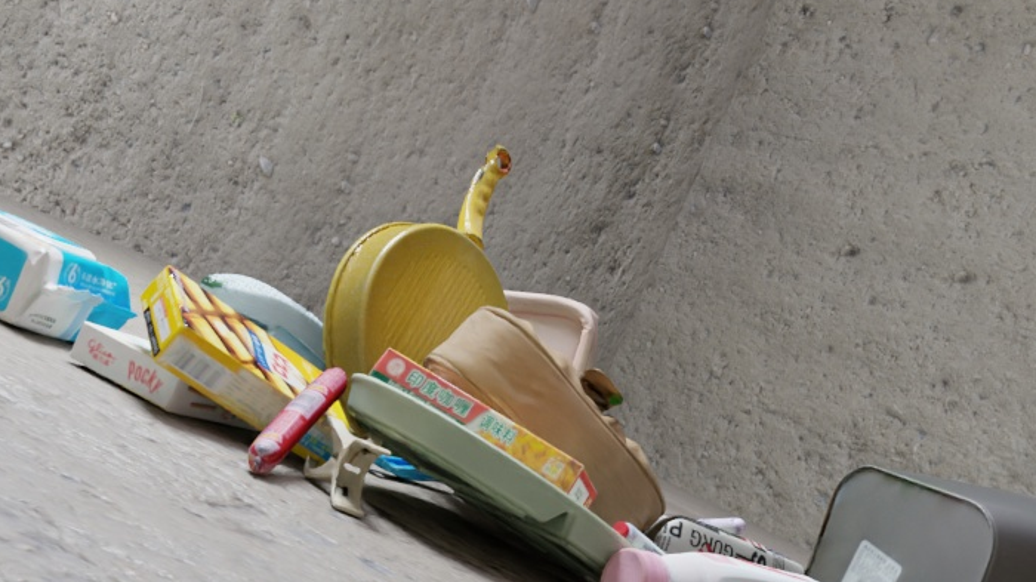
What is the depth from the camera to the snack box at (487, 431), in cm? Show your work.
Opposite edges: (379, 358), (595, 494)
True size across the view ≈ 16.9 cm
Size in pixels = √((595 - 379)² + (494 - 358)²) = 255 px
Focal length ≈ 1360 px
Distance from the camera = focal length · true size / size in pixels = 1360 · 16.9 / 255 = 90.1 cm
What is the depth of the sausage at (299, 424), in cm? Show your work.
Opposite edges: (343, 370), (249, 471)
True size across the view ≈ 8.1 cm
Size in pixels = √((343 - 249)² + (471 - 370)²) = 138 px
Distance from the camera = focal length · true size / size in pixels = 1360 · 8.1 / 138 = 79.8 cm
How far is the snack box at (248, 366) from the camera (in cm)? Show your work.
Opposite edges: (140, 298), (329, 426)
True size across the view ≈ 14.3 cm
Size in pixels = √((329 - 140)² + (426 - 298)²) = 228 px
Distance from the camera = focal length · true size / size in pixels = 1360 · 14.3 / 228 = 85.3 cm
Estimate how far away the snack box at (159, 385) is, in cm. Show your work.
Opposite edges: (77, 335), (247, 426)
True size across the view ≈ 12.7 cm
Size in pixels = √((247 - 77)² + (426 - 335)²) = 193 px
Distance from the camera = focal length · true size / size in pixels = 1360 · 12.7 / 193 = 89.5 cm
